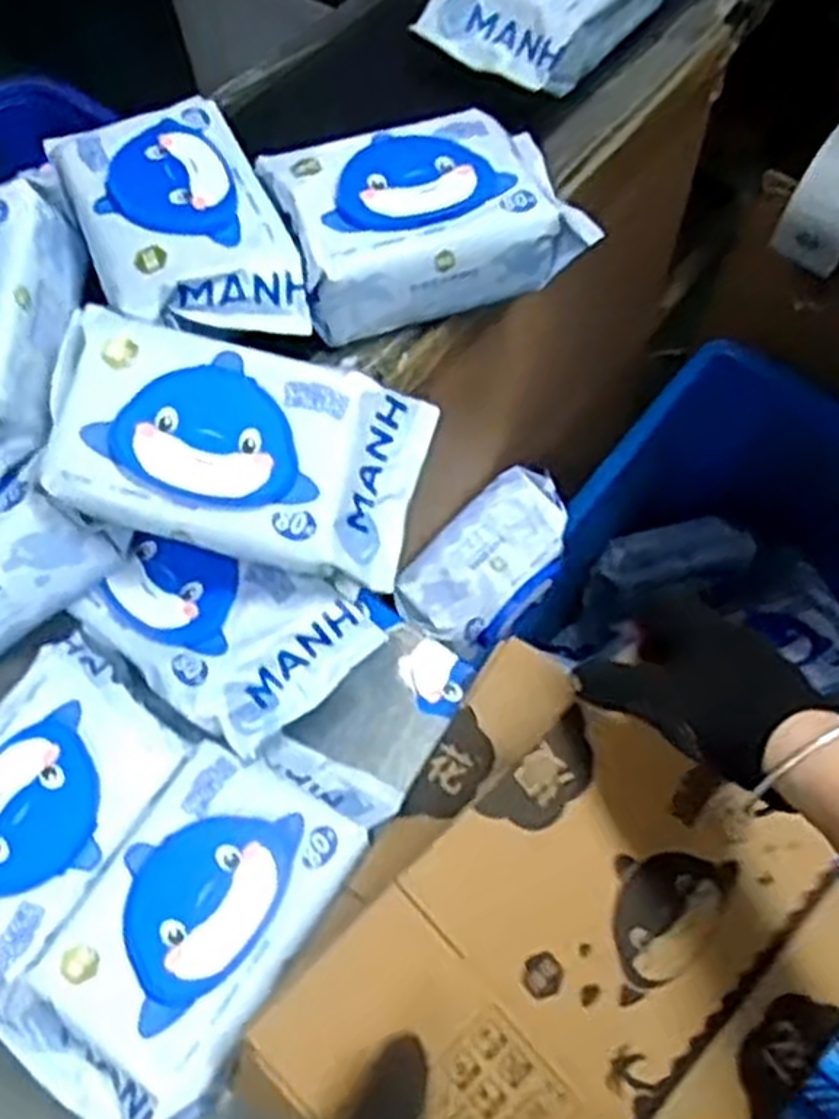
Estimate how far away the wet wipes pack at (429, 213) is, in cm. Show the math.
Opposite edges: (310, 312), (603, 232)
Physical size: about 19.0 cm
Apparent size = sqrt((603 - 310)^2 + (312 - 232)^2) = 304 px
Focal length: about 1070 px
Distance = focal length * physical size / apparent size = 1070 * 19.0 / 304 = 66.9 cm
